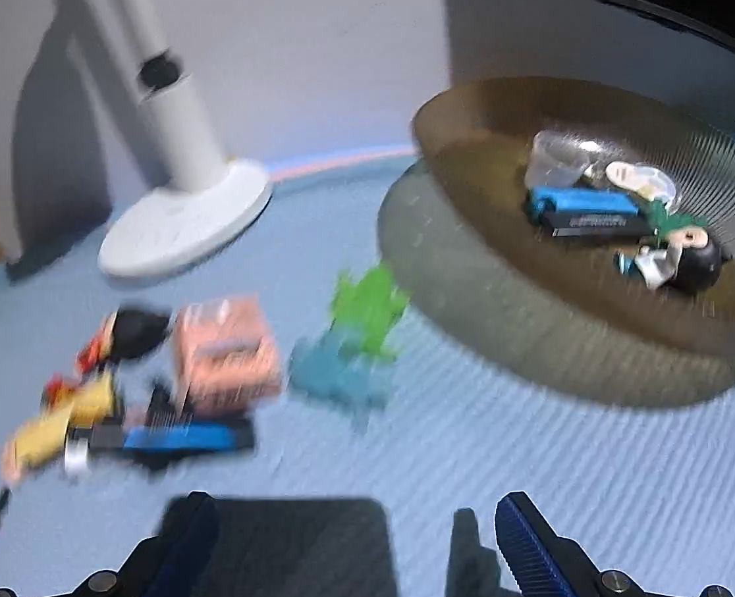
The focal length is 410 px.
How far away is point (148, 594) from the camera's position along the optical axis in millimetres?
54

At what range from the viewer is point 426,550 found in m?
0.123

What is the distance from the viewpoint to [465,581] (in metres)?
0.113

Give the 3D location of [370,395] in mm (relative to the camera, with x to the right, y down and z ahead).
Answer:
(1, 41, 170)

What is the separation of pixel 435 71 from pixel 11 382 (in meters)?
0.441

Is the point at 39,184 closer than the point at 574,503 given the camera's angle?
No

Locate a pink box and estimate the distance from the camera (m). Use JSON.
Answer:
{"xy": [225, 357], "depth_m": 0.175}

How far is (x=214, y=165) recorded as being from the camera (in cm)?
32.2

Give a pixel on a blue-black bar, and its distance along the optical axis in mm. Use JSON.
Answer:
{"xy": [181, 439], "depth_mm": 145}

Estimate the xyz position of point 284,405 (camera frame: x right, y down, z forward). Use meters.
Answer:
(-0.037, 0.048, 0.177)

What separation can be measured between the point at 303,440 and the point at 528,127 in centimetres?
27.7

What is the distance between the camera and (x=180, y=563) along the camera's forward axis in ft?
0.228

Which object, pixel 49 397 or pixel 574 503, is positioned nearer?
pixel 574 503

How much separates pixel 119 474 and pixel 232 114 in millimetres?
324

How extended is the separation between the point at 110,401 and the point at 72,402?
0.027 metres

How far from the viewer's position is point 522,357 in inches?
6.99

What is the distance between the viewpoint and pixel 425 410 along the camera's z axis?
16.5cm

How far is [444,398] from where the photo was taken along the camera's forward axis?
168mm

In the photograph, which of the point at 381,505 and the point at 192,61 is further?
the point at 192,61
